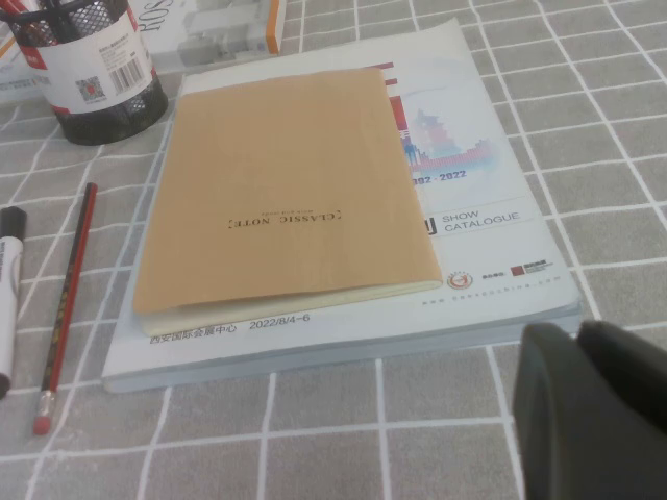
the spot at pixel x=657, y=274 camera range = 288 millimeters.
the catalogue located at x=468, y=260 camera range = 296 millimeters.
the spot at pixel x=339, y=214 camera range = 322 millimeters.
